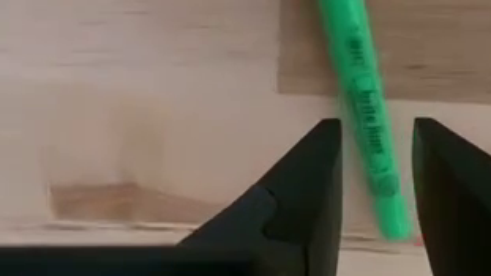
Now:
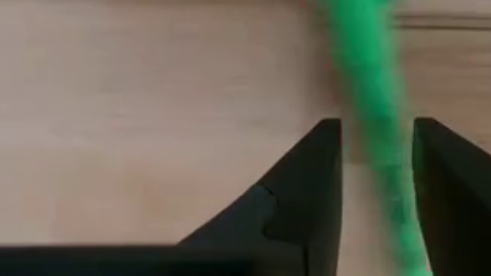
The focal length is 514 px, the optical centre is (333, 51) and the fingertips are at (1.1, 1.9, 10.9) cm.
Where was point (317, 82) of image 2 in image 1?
[294, 12]
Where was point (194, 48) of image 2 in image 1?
out of view
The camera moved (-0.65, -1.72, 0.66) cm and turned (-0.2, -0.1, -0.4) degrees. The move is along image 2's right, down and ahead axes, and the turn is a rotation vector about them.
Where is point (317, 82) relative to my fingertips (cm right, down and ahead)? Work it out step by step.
Match in image 1: (294, 12)
Lens distortion: small
Corrected for the turn = (294, 12) rotated by (0.2, 0.1, 0.4) degrees = (295, 10)
Shift in y = 10 − 82 = -72 px
Pixels from centre = 10 − 51 = -41 px
Depth = (focal length × move down − pixels from centre × move ahead) / shift = (514 × (-1.72) − (-41) × 0.66) / (-72) = (-884.08 − (-27.06)) / (-72) = -857.02 / (-72) = 11.9 cm
Right of the camera = (x − centre x) × depth / focal length = (317 − 333) × 11.9 / 514 = -0.4 cm
Down from the camera = (y − centre y) × depth / focal length = (82 − 51) × 11.9 / 514 = 0.7 cm
Offset = (right, down, depth) − fingertips = (-0.4, 0.7, 11.9) − (1.1, 1.9, 10.9) = (-1.5, -1.2, 1.0) cm
Would closing now pinch that exact spot? maybe
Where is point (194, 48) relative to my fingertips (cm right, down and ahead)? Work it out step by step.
Match in image 1: out of view, so can't triangulate
Estimated depth ≈ 11.5 cm
Right of the camera = (x − centre x) × depth / focal length = (194 − 333) × 11.5 / 514 = -3.1 cm
Down from the camera = (y − centre y) × depth / focal length = (48 − 51) × 11.5 / 514 = -0.1 cm
Offset = (right, down, depth) − fingertips = (-3.1, -0.1, 11.5) − (1.1, 1.9, 10.9) = (-4.2, -2.0, 0.6) cm
Would closing now pinch that exact spot? maybe
